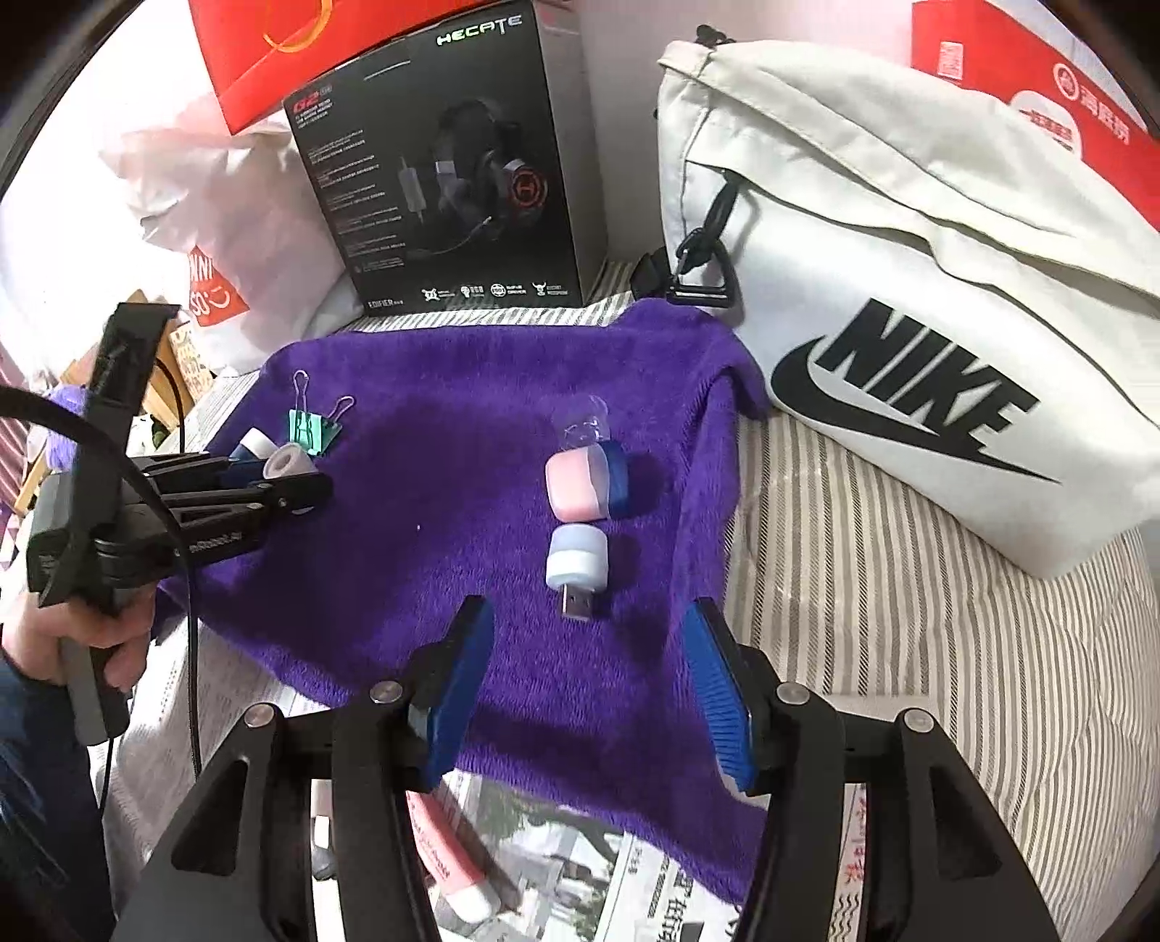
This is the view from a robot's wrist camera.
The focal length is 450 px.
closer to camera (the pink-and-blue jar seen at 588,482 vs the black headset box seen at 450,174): The pink-and-blue jar.
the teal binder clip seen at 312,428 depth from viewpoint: 24.3 cm.
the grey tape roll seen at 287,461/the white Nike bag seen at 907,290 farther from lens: The grey tape roll.
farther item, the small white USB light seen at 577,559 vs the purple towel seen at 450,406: The purple towel.
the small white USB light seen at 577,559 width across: 2.2 cm.
